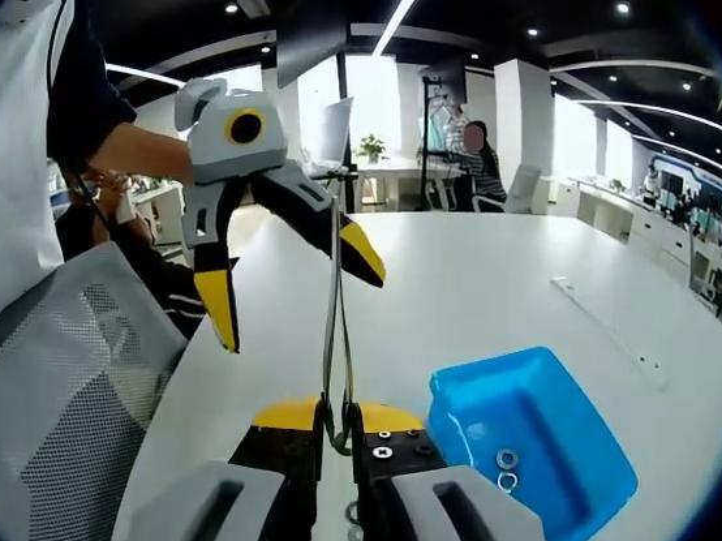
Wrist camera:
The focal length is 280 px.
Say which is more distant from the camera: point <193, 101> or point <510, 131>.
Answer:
point <510, 131>
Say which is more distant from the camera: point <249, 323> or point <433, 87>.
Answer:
point <433, 87>
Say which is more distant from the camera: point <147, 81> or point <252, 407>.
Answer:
point <147, 81>
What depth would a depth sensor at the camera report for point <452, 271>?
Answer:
18 inches
